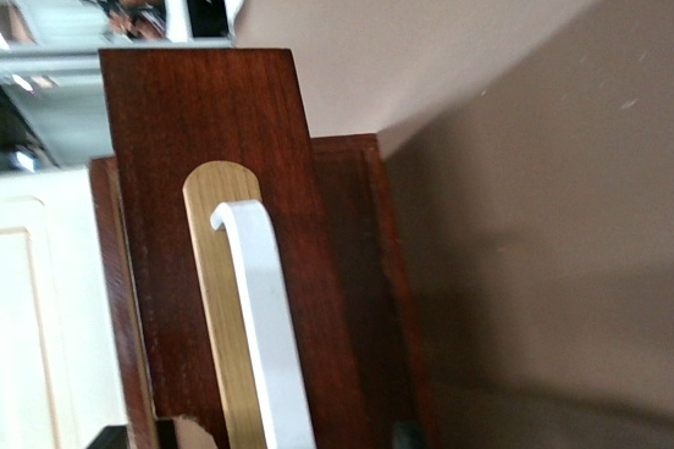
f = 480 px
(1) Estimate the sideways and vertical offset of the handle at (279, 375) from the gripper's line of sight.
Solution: Translate 8mm to the right and 23mm up.
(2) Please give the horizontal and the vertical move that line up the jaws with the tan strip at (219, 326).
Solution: 13mm to the left and 29mm up should do it.
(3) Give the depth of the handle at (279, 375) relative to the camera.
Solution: I'd say 137mm.
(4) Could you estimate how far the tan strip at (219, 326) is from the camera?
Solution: It's about 160mm away.
